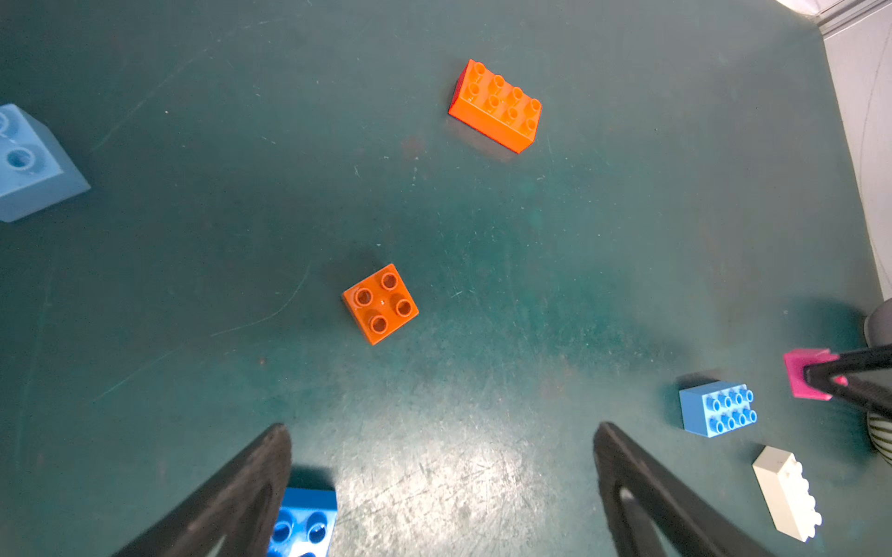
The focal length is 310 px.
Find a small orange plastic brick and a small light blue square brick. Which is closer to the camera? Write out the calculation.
Small orange plastic brick: at (490, 105), depth ≈ 21.3 cm
Small light blue square brick: at (717, 411), depth ≈ 25.2 cm
Comparison: 21.3 < 25.2
Answer: small orange plastic brick
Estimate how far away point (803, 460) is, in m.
0.325
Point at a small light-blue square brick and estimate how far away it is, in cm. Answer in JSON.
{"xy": [308, 513], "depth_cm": 14.7}
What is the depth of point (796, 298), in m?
0.359
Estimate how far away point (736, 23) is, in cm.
39.2
